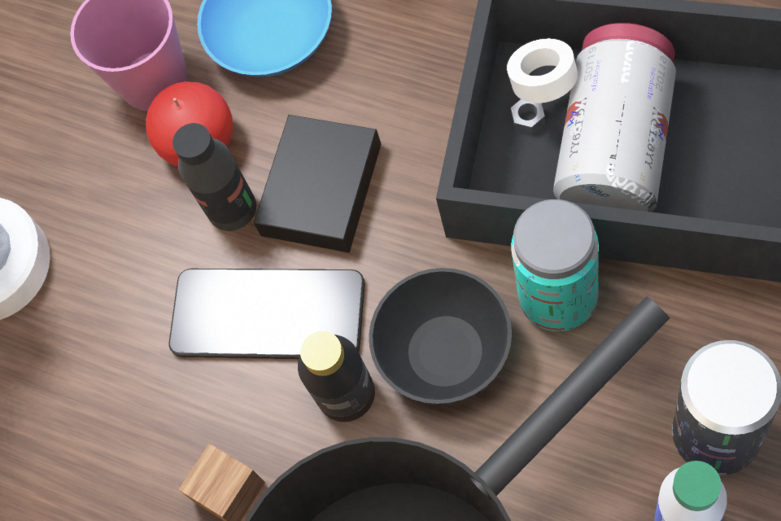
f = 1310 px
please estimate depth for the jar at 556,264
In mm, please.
The jar at 556,264 sits about 927 mm away.
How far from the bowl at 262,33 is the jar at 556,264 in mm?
They're about 402 mm apart.
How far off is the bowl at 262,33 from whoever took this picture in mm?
Somewhere near 1181 mm.
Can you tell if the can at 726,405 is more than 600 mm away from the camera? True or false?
true
